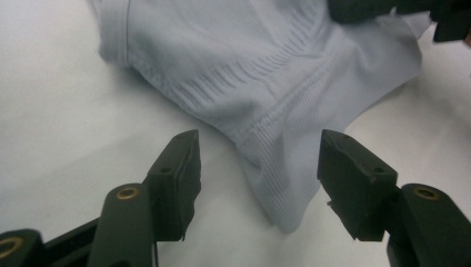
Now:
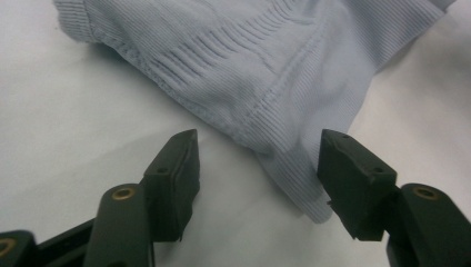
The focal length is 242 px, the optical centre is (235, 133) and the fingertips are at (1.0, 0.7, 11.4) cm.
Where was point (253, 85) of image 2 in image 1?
[254, 109]
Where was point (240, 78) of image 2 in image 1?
[245, 104]
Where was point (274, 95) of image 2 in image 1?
[270, 119]
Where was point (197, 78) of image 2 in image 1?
[210, 102]
